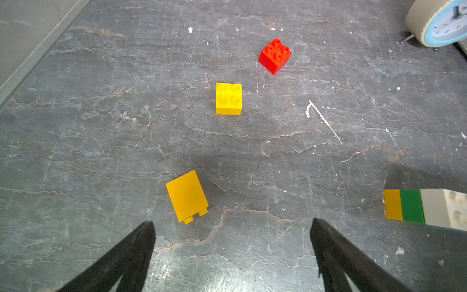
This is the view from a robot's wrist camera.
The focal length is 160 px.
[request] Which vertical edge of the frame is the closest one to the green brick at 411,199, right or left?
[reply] Right.
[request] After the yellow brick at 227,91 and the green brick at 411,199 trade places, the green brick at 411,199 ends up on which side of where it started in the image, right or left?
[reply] Left.
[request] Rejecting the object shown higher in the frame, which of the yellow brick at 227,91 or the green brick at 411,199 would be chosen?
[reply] The green brick.
